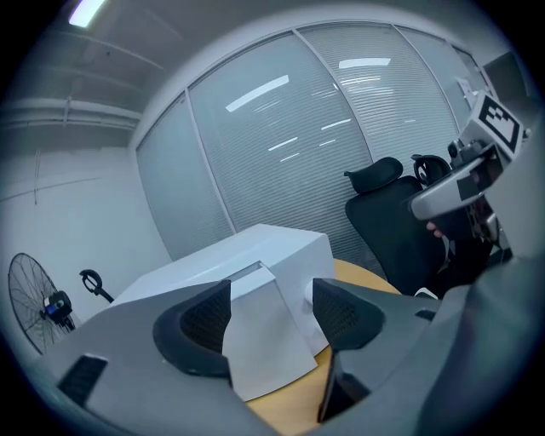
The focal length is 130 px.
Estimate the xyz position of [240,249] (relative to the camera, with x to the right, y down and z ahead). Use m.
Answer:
(-0.061, 0.062, 0.231)

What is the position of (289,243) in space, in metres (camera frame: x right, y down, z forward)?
(0.024, 0.038, 0.183)

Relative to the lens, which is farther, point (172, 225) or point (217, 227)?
point (172, 225)

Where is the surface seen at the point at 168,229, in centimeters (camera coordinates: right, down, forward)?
(-116.9, 14.1, 119.1)

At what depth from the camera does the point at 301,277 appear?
0.152 metres

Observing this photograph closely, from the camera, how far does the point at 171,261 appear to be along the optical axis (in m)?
1.307

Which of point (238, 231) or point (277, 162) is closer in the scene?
point (277, 162)

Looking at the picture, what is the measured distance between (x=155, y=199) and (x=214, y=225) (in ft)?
2.917

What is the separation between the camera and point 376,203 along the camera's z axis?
0.491 metres

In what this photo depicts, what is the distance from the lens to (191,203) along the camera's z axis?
1032 millimetres

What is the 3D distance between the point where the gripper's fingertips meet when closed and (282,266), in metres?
0.033

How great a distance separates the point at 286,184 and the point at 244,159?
347 mm

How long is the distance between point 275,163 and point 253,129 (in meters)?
0.304

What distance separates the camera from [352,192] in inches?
29.22

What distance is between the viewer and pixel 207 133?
85.9 cm

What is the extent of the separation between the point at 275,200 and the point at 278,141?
39.7cm

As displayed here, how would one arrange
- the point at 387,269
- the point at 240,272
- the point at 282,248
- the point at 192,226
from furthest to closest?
the point at 192,226 > the point at 387,269 > the point at 282,248 > the point at 240,272

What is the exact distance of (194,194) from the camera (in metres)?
1.001

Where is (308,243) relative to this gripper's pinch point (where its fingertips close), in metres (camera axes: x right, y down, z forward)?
(0.037, -0.020, 0.050)

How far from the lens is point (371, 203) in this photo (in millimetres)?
500

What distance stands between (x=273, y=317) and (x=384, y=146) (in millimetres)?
1024

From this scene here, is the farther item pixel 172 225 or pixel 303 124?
pixel 172 225

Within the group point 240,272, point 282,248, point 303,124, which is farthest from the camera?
point 303,124

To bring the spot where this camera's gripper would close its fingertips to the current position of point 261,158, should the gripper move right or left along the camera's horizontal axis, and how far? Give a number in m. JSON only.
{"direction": "left", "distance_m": 0.088}

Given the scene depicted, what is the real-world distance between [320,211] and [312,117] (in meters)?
0.627

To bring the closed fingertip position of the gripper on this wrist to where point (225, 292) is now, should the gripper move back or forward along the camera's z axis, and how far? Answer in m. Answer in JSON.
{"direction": "back", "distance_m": 0.034}

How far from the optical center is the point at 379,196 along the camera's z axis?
0.499m
